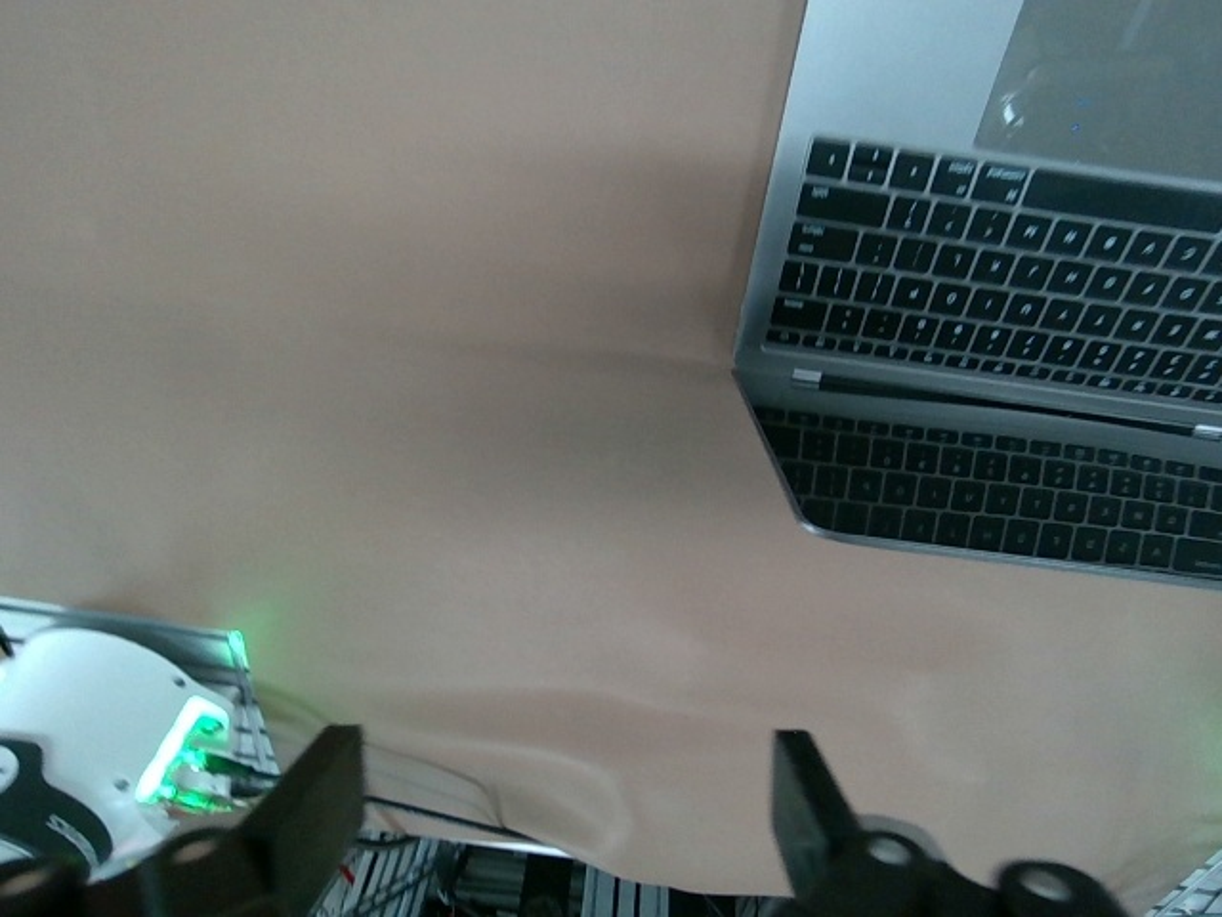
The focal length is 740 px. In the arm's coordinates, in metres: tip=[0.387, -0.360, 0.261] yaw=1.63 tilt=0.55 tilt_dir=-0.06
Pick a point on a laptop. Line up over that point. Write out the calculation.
Laptop: pixel (978, 348)
Where the gripper would land: (630, 281)
Offset right in the picture ≈ 0.179 m
Offset up in the picture ≈ -0.033 m
Picture right, in the arm's axes = (cos(yaw), sin(yaw)) = (cos(1.63), sin(1.63)) = (-0.059, 0.998)
Picture up, in the arm's axes = (-sin(yaw), cos(yaw)) = (-0.998, -0.059)
Move = offset right × picture right + offset up × picture up = 0.179 × (-0.059, 0.998) + (-0.033) × (-0.998, -0.059) = (0.022, 0.181) m
New position = tip + move = (0.387, -0.360) + (0.022, 0.181) = (0.409, -0.179) m
Length of the move = √(0.022² + 0.181²) = 0.182 m
Lined up before the move (within 0.02 m)? 0.182 ≥ 0.02, so no
